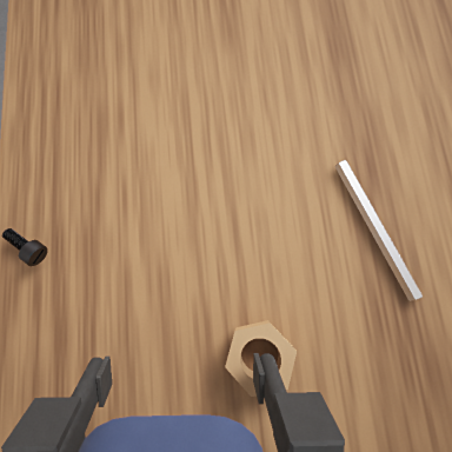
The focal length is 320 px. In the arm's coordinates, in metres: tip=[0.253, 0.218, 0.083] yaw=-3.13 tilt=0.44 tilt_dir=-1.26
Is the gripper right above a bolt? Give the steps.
Bolt: pixel (28, 250)
Going straight down, the gripper lands at: (192, 356)
Offset right in the image ~ -0.097 m
Offset up in the image ~ 0.062 m
Image right, in the arm's axes = (cos(yaw), sin(yaw)) = (cos(-3.13), sin(-3.13)) = (-1.000, -0.012)
Image up, in the arm's axes = (-sin(yaw), cos(yaw)) = (0.012, -1.000)
Move = offset right * image right + offset up * image up = -0.097 * (-1.000, -0.012) + 0.062 * (0.012, -1.000) = (0.098, -0.061) m
Goal = tip + move = (0.253, 0.218) + (0.098, -0.061) = (0.351, 0.157) m
Length of the move = sqrt(0.098**2 + (-0.061)**2) = 0.115 m
Lined up (within 0.02 m)? 0.115 >= 0.02, so no
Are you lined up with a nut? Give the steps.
Nut: pixel (253, 333)
Going straight down, the gripper lands at: (192, 356)
Offset right in the image ~ 0.035 m
Offset up in the image ~ 0.014 m
Image right, in the arm's axes = (cos(yaw), sin(yaw)) = (cos(-3.13), sin(-3.13)) = (-1.000, -0.012)
Image up, in the arm's axes = (-sin(yaw), cos(yaw)) = (0.012, -1.000)
Move = offset right * image right + offset up * image up = 0.035 * (-1.000, -0.012) + 0.014 * (0.012, -1.000) = (-0.035, -0.014) m
Goal = tip + move = (0.253, 0.218) + (-0.035, -0.014) = (0.218, 0.204) m
Length of the move = sqrt((-0.035)**2 + (-0.014)**2) = 0.038 m
Lined up (within 0.02 m)? 0.038 >= 0.02, so no
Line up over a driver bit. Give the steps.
Driver bit: pixel (379, 232)
Going straight down, the gripper lands at: (192, 356)
Offset right in the image ~ 0.106 m
Offset up in the image ~ 0.066 m
Image right, in the arm's axes = (cos(yaw), sin(yaw)) = (cos(-3.13), sin(-3.13)) = (-1.000, -0.012)
Image up, in the arm's axes = (-sin(yaw), cos(yaw)) = (0.012, -1.000)
Move = offset right * image right + offset up * image up = 0.106 * (-1.000, -0.012) + 0.066 * (0.012, -1.000) = (-0.105, -0.067) m
Goal = tip + move = (0.253, 0.218) + (-0.105, -0.067) = (0.148, 0.151) m
Length of the move = sqrt((-0.105)**2 + (-0.067)**2) = 0.125 m
Lined up before moving (within 0.02 m)? 0.125 >= 0.02, so no
